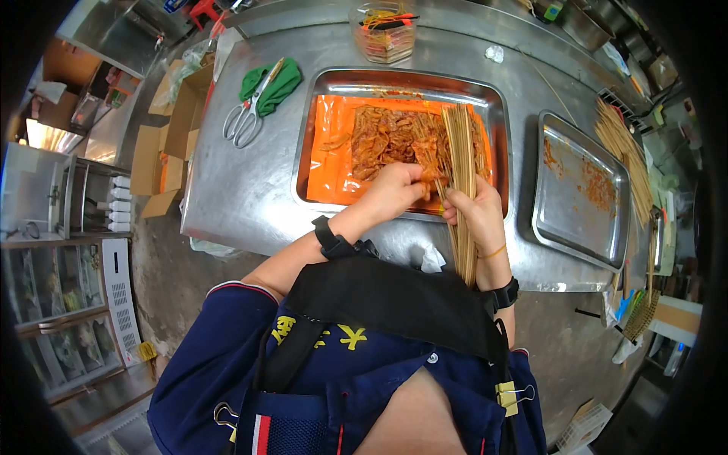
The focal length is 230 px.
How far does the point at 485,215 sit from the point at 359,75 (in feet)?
1.17

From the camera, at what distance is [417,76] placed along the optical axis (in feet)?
1.27

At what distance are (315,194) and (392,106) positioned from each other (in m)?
0.22

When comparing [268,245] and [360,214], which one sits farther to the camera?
[268,245]

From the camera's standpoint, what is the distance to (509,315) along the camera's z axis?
27.4 cm

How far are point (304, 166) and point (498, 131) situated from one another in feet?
1.25

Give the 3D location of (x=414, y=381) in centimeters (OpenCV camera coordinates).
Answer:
(4.7, 12.6, 15.4)

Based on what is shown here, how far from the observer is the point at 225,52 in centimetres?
49.9

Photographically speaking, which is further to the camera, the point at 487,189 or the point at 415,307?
the point at 487,189

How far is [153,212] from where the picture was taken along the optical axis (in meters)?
0.88

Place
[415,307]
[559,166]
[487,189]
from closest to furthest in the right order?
[415,307], [487,189], [559,166]

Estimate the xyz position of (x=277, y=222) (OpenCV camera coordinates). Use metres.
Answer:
(-0.150, -0.005, 0.432)

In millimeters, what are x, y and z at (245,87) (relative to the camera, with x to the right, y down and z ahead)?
(-267, -335, 449)

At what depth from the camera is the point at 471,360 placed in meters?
0.17

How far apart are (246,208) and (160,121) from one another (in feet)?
6.50

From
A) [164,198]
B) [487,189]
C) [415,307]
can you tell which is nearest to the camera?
[415,307]

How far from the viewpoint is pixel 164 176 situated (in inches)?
41.11

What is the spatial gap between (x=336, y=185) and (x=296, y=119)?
0.18 meters

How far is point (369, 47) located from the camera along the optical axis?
38.2 cm

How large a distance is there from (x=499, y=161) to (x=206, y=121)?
0.69 metres

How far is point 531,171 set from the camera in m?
0.38

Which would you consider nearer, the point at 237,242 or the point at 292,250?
the point at 292,250

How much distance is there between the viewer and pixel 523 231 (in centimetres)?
37.9
